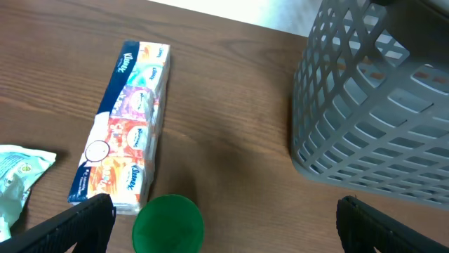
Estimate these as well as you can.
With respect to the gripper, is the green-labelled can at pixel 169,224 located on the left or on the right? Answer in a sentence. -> To line up with the green-labelled can at pixel 169,224, the gripper must shift left.
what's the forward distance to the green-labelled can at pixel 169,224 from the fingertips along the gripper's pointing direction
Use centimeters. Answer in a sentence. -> Along the gripper's pointing direction, the green-labelled can at pixel 169,224 lies ahead of the fingertips by 7.9 cm.
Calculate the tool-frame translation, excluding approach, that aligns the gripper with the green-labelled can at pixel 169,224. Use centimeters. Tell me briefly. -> The gripper should go 5.2 cm left and 10.3 cm down.
